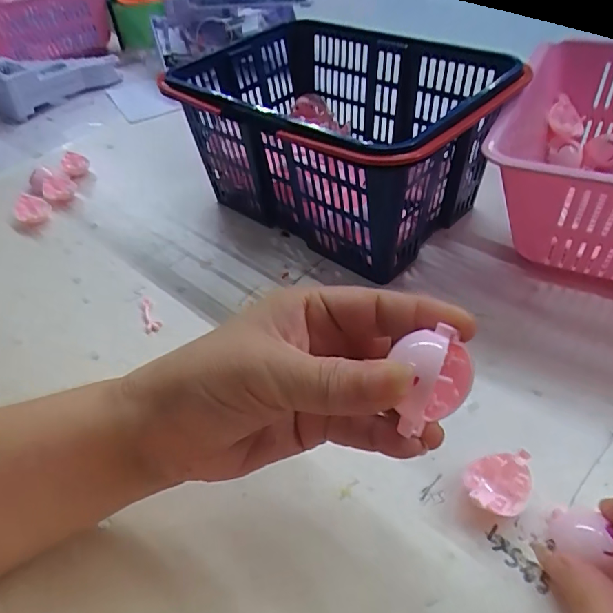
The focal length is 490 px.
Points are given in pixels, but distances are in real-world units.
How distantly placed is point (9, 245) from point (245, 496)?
330mm

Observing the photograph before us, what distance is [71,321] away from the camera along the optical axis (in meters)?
0.382

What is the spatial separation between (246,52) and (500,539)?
40.5cm

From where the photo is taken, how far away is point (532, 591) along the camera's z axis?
21.1cm

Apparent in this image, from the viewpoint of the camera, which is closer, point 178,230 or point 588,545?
point 588,545

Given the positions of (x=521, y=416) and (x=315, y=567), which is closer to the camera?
(x=315, y=567)

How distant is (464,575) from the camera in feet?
0.718

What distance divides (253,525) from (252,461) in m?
0.057

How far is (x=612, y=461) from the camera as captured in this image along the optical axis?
25.1 centimetres

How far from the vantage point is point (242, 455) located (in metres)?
0.202

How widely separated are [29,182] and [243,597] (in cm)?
44.2

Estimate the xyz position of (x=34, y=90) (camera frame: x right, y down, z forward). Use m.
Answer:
(-0.363, -0.289, 0.659)

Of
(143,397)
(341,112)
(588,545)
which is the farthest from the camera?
(341,112)

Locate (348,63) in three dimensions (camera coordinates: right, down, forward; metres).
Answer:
(0.037, -0.214, 0.433)

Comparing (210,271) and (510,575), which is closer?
(510,575)

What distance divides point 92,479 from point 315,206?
0.226 m

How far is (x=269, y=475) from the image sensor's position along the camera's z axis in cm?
25.9

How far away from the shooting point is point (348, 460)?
257 millimetres

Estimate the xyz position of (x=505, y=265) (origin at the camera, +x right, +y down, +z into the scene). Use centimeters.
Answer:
(14.5, -3.0, 35.8)

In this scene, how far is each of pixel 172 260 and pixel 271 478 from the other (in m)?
0.204

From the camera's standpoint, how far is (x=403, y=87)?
0.401 m

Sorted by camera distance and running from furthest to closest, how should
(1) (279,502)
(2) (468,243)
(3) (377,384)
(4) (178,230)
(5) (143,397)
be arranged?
(4) (178,230) > (2) (468,243) > (1) (279,502) > (5) (143,397) > (3) (377,384)

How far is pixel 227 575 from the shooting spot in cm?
22.7
